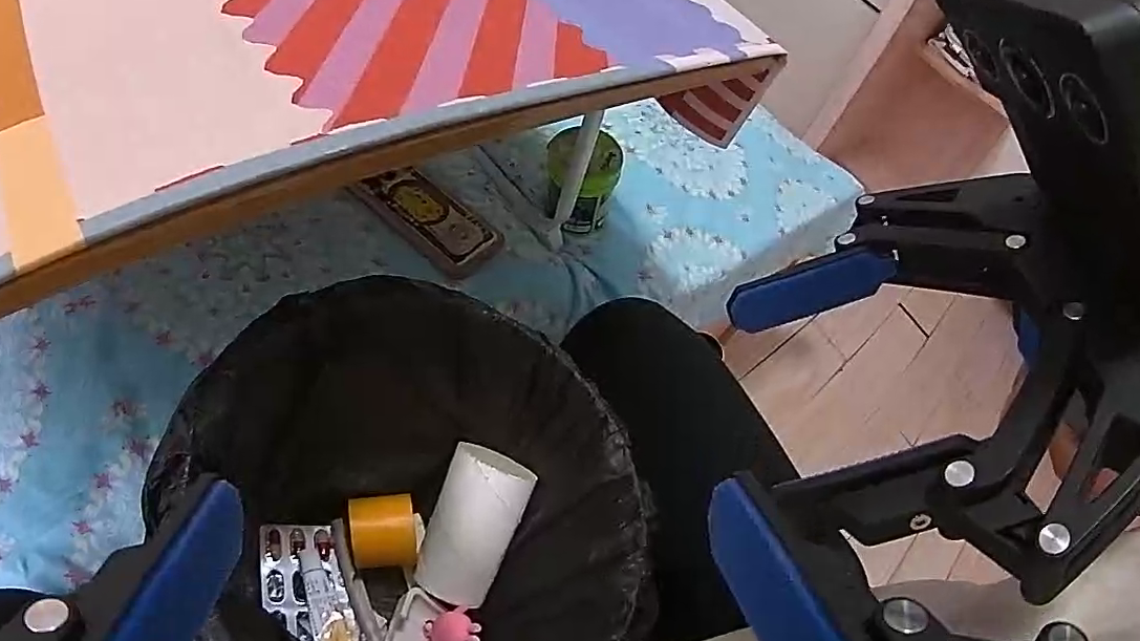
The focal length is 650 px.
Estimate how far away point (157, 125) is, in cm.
22.1
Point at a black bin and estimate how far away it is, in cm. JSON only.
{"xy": [357, 390], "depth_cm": 36.1}
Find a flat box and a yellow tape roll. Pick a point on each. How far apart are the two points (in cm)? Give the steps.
Flat box: at (435, 222), depth ≈ 58.9 cm
Yellow tape roll: at (385, 529), depth ≈ 38.2 cm
Difference in the image plane ≈ 21.7 cm
Depth difference = 58.9 - 38.2 = 20.7 cm
Total distance = √(difference in the image plane² + depth difference²) = √(21.7² + 20.7²) = 30.0 cm
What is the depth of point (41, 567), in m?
0.338
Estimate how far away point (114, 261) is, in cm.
19.4
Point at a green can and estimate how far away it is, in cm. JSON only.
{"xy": [593, 185], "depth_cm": 59.0}
